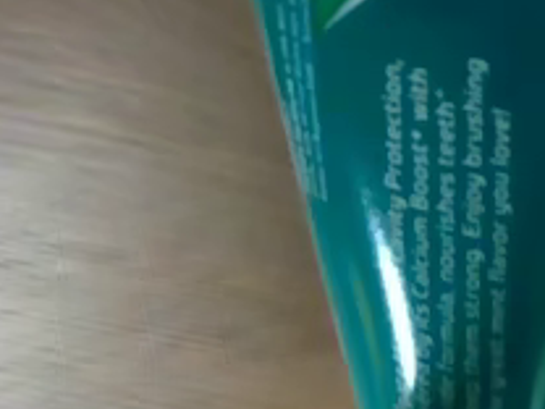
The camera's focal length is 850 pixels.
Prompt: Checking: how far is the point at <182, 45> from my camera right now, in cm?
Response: I'd say 13.7 cm.

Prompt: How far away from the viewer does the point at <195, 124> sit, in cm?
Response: Somewhere near 14.3 cm.

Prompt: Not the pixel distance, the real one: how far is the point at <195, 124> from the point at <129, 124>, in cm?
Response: Roughly 1.1 cm in a straight line.

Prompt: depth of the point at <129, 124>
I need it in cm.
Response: 14.7 cm or so.

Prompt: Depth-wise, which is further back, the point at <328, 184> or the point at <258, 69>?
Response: The point at <258, 69> is farther.

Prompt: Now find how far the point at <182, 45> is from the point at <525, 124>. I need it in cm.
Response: The distance is about 8.9 cm.

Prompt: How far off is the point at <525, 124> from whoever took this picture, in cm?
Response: Looks like 5.5 cm.

